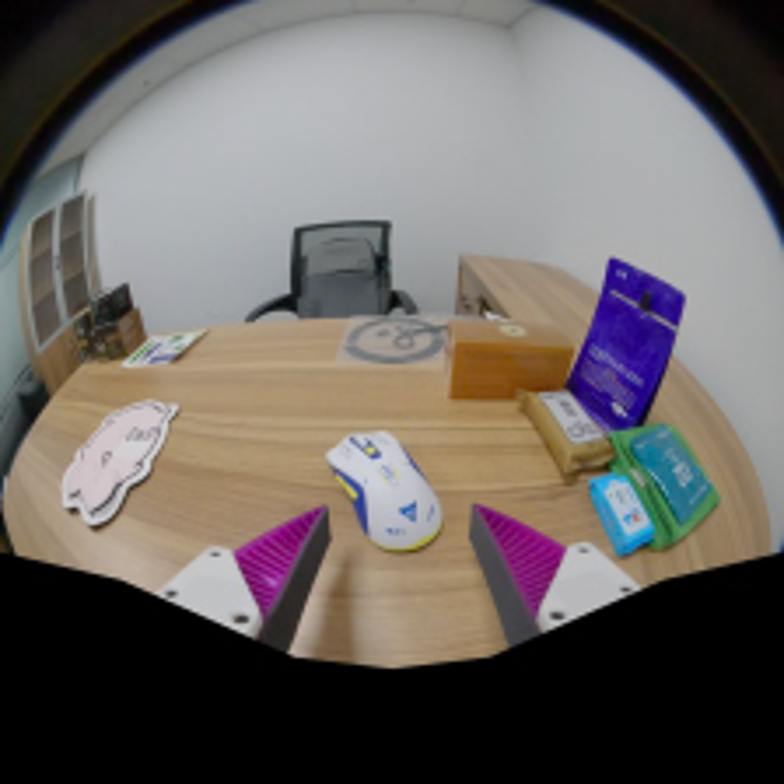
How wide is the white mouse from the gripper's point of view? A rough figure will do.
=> 2 in
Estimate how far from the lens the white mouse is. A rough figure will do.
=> 8 in
